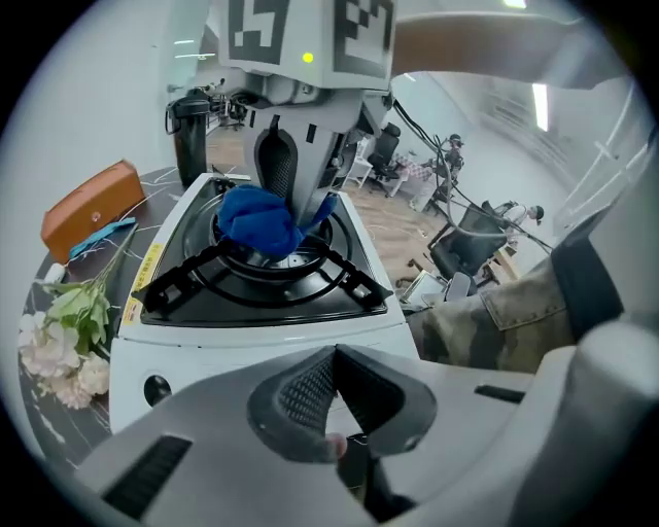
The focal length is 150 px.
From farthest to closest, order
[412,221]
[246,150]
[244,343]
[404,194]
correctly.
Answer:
1. [404,194]
2. [412,221]
3. [246,150]
4. [244,343]

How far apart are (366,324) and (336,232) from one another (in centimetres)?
11.5

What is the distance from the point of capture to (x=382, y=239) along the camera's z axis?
1.90 metres

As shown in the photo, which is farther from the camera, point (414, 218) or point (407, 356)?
point (414, 218)

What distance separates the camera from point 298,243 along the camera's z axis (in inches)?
5.51

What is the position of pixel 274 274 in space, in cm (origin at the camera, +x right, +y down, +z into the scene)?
(-4.9, 0.6, 12.5)

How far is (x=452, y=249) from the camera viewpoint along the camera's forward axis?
4.258 ft

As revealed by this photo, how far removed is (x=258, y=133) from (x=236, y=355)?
16.6 centimetres

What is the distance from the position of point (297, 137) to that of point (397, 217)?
2742 millimetres

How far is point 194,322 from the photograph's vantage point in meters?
0.08

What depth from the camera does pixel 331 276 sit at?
149 mm

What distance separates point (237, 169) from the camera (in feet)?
1.22

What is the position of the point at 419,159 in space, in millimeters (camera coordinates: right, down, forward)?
(1988, -2480, 2898)

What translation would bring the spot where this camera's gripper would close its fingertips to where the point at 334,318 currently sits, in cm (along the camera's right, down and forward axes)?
(-0.7, -1.1, 1.4)

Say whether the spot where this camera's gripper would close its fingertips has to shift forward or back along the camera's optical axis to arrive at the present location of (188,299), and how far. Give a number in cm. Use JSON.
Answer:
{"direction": "back", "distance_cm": 2.0}

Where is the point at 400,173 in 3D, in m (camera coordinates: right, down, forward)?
(1.401, -1.955, 2.837)

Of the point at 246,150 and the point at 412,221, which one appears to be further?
the point at 412,221

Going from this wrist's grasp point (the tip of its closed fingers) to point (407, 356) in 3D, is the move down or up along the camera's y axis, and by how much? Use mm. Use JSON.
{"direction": "down", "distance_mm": 28}

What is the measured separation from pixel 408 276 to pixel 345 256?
5.488ft

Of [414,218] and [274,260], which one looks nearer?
[274,260]

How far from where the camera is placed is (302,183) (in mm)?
107

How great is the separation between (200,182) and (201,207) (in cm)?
6.7

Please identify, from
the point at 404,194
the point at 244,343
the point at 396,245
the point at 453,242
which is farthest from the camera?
the point at 404,194

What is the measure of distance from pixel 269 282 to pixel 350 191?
2686 mm

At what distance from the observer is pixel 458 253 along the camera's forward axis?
1.30 meters

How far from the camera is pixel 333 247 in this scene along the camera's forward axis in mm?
173

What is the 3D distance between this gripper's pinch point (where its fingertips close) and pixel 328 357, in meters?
0.02
